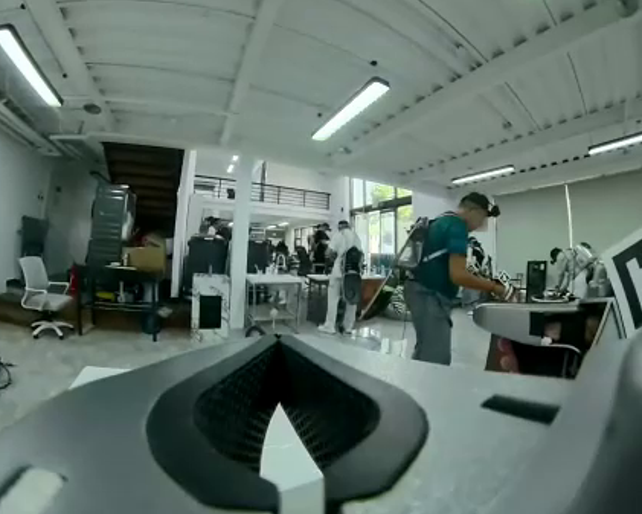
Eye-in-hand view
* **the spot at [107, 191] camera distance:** 229.8 cm
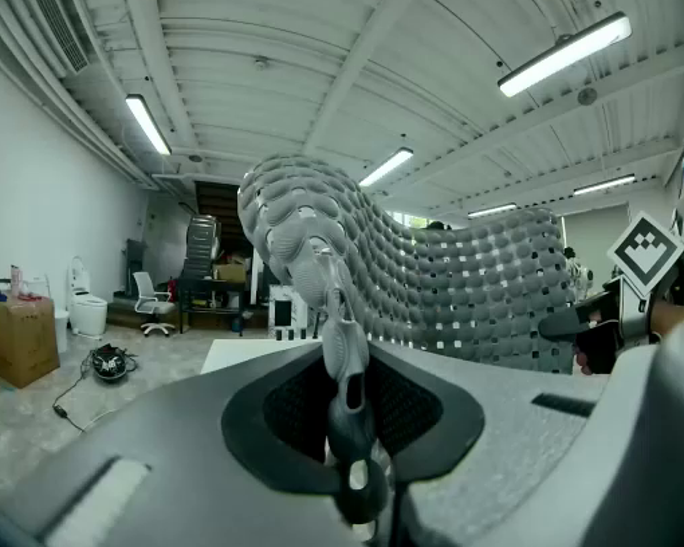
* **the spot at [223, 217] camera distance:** 401.1 cm
